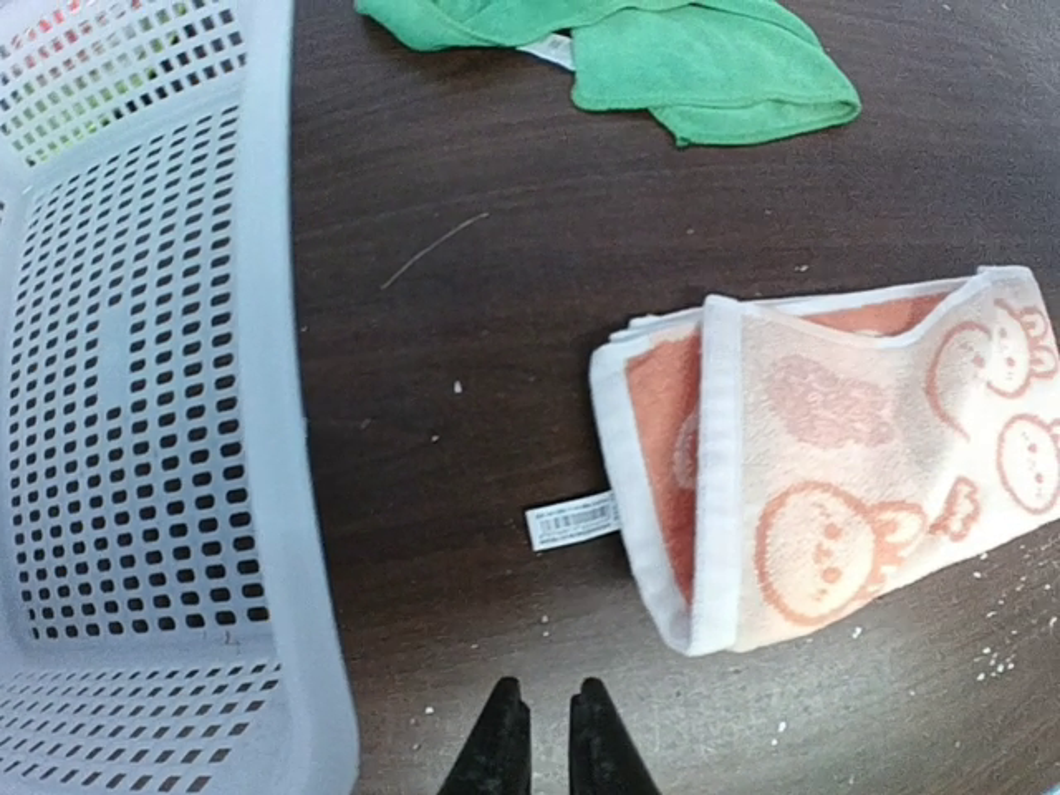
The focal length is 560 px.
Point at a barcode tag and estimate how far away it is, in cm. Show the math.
Position in the image: (590, 517)
Endpoints: (569, 502), (578, 543)
Size in pixels = sqrt((578 - 569)^2 + (543 - 502)^2) = 42 px
Physical size ≈ 1.5 cm
Depth = focal length * physical size / size in pixels = 560 * 1.5 / 42 = 20.0 cm
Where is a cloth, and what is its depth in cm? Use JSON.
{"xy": [812, 454], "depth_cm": 17.9}
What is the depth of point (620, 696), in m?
0.193
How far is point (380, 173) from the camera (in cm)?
23.2
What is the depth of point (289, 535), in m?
0.101
